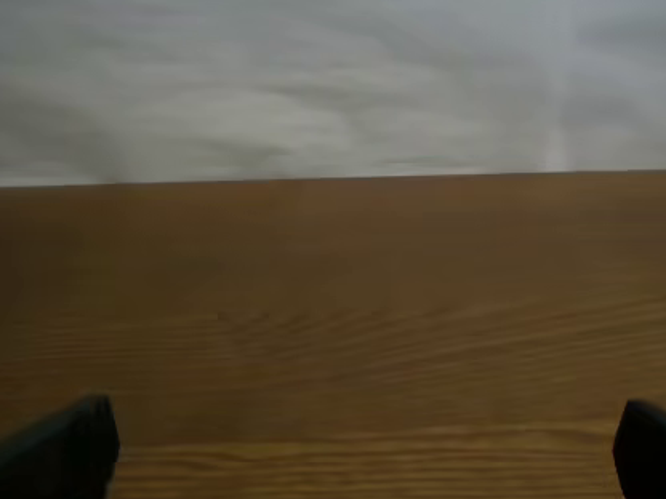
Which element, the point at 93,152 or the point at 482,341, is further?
the point at 93,152

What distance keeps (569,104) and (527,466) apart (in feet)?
1.496

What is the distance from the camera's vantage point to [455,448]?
29.7cm

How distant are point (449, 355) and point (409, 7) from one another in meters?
0.378

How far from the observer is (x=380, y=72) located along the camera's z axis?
1.899ft

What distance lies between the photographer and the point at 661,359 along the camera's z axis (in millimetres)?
343

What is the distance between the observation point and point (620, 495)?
0.265m

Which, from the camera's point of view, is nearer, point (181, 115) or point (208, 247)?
point (208, 247)

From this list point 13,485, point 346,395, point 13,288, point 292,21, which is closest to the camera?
point 13,485

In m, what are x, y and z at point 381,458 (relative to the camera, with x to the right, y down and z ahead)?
(0.028, 0.119, 0.296)

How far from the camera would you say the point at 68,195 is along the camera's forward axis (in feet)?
2.051

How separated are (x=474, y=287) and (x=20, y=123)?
1.790 ft

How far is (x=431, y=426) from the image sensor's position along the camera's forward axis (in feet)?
1.022

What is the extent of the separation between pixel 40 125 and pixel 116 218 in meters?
0.161

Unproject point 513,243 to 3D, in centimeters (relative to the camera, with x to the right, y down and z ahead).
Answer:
(17.1, -0.5, 48.3)

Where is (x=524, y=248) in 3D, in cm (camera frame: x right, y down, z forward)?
(18.0, -0.1, 47.6)

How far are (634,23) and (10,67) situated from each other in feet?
2.255

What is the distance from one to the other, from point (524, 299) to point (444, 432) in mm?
150

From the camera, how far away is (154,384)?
356 mm

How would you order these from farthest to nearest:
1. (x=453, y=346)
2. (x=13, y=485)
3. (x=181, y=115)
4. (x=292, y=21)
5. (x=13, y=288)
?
(x=181, y=115) → (x=292, y=21) → (x=13, y=288) → (x=453, y=346) → (x=13, y=485)

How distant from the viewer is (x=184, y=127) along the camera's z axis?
0.616 meters

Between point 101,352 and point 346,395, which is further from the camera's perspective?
point 101,352

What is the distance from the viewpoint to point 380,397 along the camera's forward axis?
0.333m
